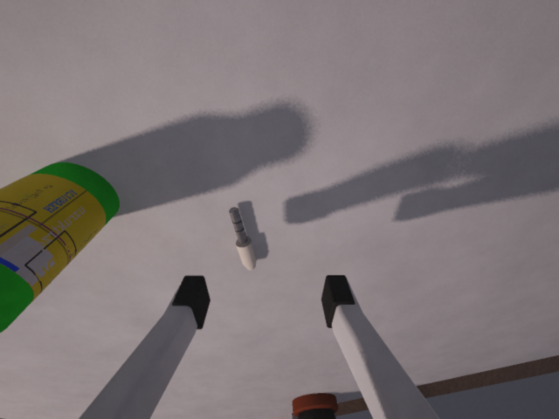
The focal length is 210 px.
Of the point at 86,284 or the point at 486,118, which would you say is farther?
the point at 86,284

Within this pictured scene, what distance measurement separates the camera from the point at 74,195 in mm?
108

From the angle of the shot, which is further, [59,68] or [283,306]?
[283,306]

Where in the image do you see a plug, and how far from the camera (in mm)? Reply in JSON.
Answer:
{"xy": [243, 241], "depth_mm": 151}

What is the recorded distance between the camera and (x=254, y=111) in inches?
4.32

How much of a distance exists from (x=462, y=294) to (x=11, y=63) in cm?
37.6

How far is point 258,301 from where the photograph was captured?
0.212 m

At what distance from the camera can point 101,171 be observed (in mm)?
124

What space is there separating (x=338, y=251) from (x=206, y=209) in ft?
0.360

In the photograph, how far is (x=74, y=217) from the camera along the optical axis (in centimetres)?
10.4

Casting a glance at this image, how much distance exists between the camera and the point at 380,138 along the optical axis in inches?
4.80

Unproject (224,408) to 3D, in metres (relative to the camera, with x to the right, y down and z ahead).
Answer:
(-0.112, 0.403, 0.428)

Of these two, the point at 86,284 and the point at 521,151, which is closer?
the point at 521,151

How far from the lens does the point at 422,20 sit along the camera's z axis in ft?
0.303

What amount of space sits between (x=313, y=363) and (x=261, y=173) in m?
0.320

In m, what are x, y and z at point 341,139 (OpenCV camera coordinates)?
(0.036, -0.040, 0.121)

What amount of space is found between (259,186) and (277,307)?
0.477 feet

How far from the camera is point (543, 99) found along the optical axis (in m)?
0.115
